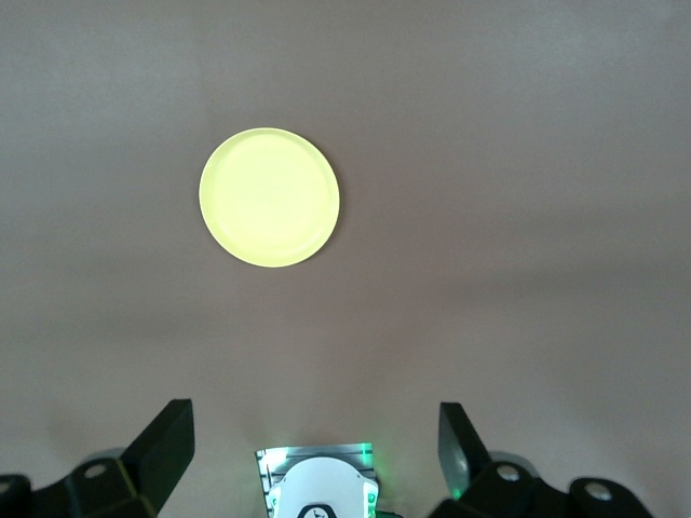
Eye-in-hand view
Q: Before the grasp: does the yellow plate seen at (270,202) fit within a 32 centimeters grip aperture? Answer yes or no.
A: Yes
